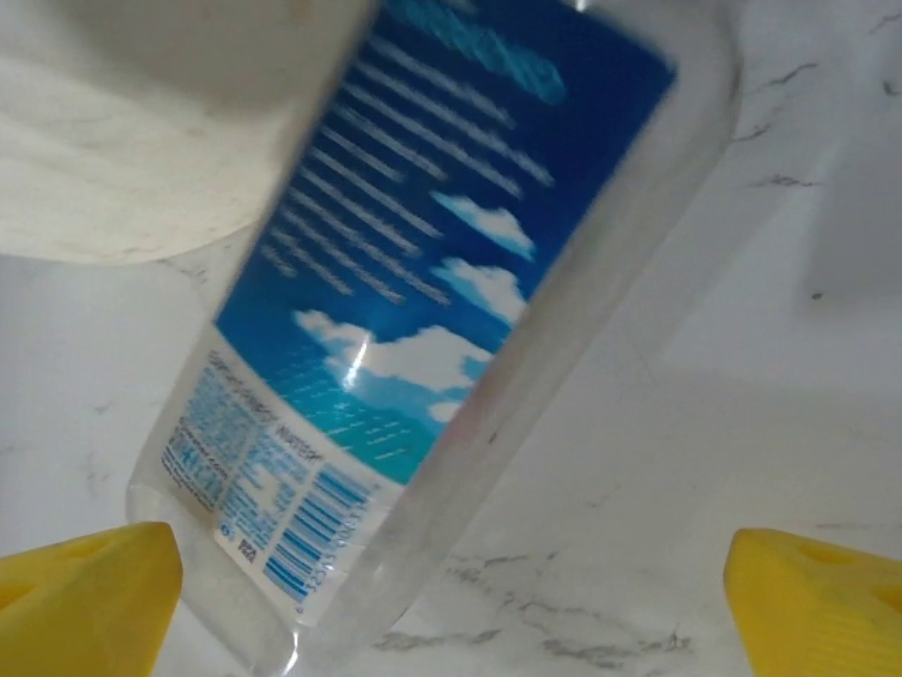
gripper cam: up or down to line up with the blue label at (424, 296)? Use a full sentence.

In the wrist camera frame, the gripper points at the blue label at (424, 296) by going up.

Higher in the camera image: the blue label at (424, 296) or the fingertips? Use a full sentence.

The blue label at (424, 296) is higher in the camera image.

